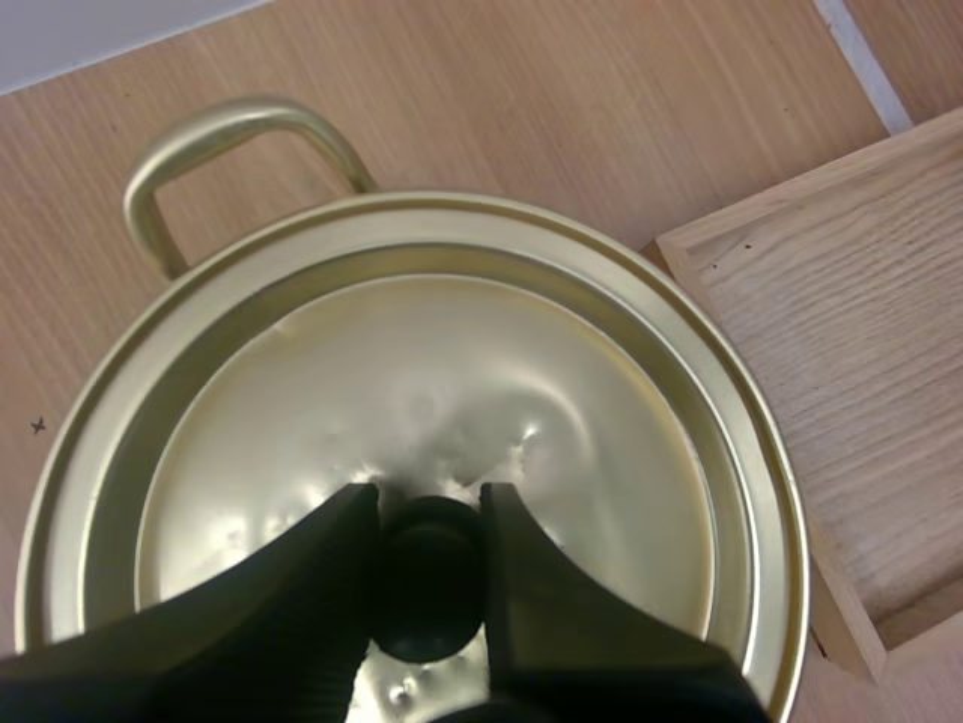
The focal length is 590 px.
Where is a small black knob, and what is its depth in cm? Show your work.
Location: (428, 592)
Edges: (425, 665), (434, 498)
Apparent span = √((434 − 425)² + (665 − 498)²) = 167 px
Physical span ≈ 3.2 cm
Distance from the camera = focal length × physical span ÷ apparent span = 590 × 3.2 ÷ 167 = 11.3 cm
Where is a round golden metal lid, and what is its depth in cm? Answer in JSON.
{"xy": [452, 362], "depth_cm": 14.0}
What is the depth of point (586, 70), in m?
0.229
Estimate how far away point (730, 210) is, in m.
0.201
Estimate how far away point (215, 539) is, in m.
0.132
